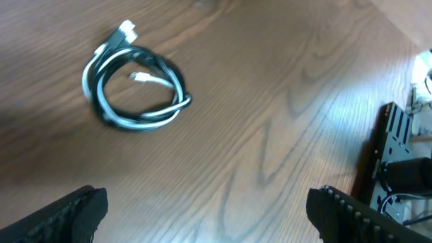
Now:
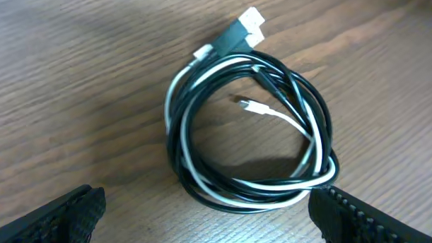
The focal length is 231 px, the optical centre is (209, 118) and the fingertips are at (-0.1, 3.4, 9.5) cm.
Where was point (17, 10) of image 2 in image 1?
out of view
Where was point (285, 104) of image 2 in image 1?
[158, 73]
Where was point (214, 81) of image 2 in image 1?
[112, 66]
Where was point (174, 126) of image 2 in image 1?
[93, 94]
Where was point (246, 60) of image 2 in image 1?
[129, 51]
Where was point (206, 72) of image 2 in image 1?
[106, 61]
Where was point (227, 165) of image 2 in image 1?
[133, 112]
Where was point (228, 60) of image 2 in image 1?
[118, 52]
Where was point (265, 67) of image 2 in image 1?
[142, 54]
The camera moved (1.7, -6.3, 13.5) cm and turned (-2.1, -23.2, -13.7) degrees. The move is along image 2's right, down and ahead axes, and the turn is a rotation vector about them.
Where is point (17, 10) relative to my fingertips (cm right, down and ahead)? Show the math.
Same point in image 1: out of view, so can't triangulate
Depth by eye ≈ 19.8 cm
Right of the camera ≈ -16.7 cm
Down from the camera ≈ -9.4 cm
From the fingertips = (right, down, depth) − fingertips = (-16.7, -9.4, 19.8) − (-0.1, 3.4, 9.5) = (-16.6, -12.8, 10.3) cm
Between the fingers? no
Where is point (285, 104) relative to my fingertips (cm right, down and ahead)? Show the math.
Same point in image 1: (158, 73)
Lens distortion: small
Corrected for the turn = (158, 73) rotated by (2.1, 23.2, 13.7) degrees = (265, 64)
Disparity in y = 64 − 104 = -40 px
Pixels from centre = 64 − 118 = -54 px
Depth = (focal length × move down − pixels from centre × move ahead) / disparity = (231 × (-6.3) − (-54) × 13.5) / (-40) = (-1455.3 − (-729)) / (-40) = -726.3 / (-40) = 18.2 cm
Right of the camera = (x − centre x) × depth / focal length = (285 − 209) × 18.2 / 231 = 6.0 cm
Down from the camera = (y − centre y) × depth / focal length = (104 − 118) × 18.2 / 231 = -1.1 cm
From the fingertips = (right, down, depth) − fingertips = (6.0, -1.1, 18.2) − (-0.1, 3.4, 9.5) = (6.1, -4.5, 8.7) cm
Between the fingers? no
